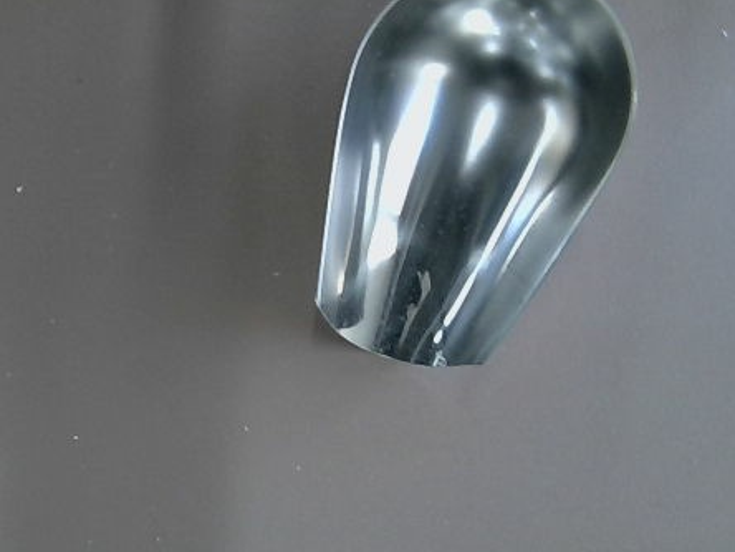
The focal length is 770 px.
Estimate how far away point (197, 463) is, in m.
0.311
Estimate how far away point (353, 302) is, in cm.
29.0
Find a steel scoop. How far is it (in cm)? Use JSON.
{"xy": [487, 106], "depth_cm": 27.8}
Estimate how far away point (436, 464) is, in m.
0.308
